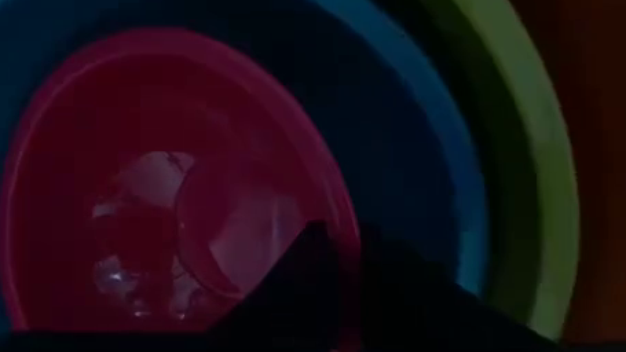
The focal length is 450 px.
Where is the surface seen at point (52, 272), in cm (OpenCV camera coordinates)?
(-7.7, 2.9, 12.9)

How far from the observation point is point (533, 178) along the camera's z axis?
96mm

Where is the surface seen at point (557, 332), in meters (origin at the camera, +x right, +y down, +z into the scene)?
(0.056, 0.036, 0.106)

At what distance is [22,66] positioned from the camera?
0.116m

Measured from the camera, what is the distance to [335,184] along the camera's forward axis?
0.326 ft

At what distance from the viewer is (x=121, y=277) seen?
0.134 metres

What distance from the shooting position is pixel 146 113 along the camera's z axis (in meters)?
0.124

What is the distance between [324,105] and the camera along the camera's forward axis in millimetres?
116

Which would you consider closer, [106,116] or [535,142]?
[535,142]

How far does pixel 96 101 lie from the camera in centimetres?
12.1

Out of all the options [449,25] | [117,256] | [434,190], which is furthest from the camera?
[117,256]

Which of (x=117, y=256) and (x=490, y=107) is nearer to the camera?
(x=490, y=107)

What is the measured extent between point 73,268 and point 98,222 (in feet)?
0.051

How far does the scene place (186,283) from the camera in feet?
0.440

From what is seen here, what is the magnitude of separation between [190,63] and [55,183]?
0.056 m

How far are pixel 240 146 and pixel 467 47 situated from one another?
0.064m

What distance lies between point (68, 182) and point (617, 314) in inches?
5.66

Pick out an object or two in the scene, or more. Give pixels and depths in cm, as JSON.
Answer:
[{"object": "small pink bowl", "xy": [131, 171], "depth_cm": 13.0}]
